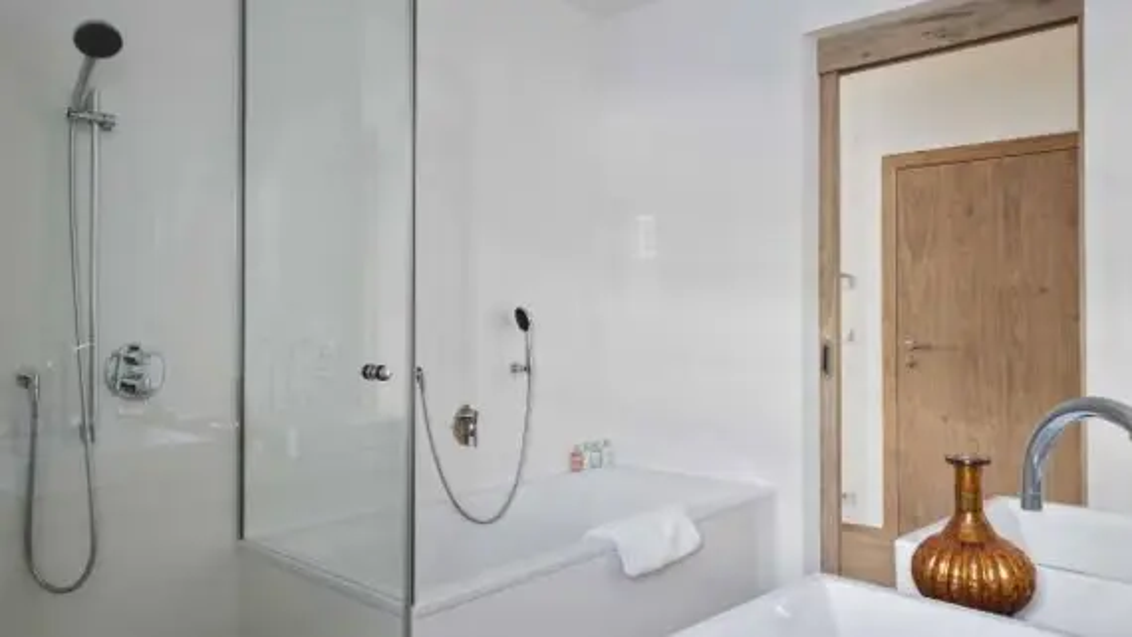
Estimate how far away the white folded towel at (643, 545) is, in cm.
252.0
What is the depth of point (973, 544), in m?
1.280
